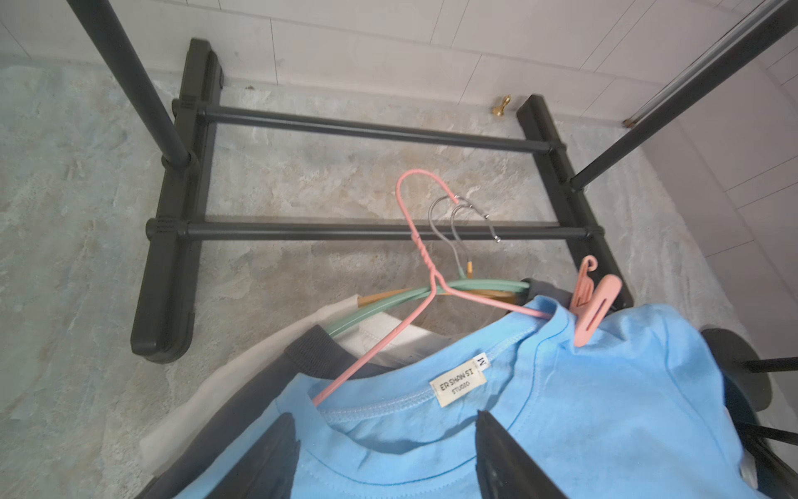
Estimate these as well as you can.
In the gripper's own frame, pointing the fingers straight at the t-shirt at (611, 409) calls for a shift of 6 in right and 4 in down.
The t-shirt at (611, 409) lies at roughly 8 in from the camera.
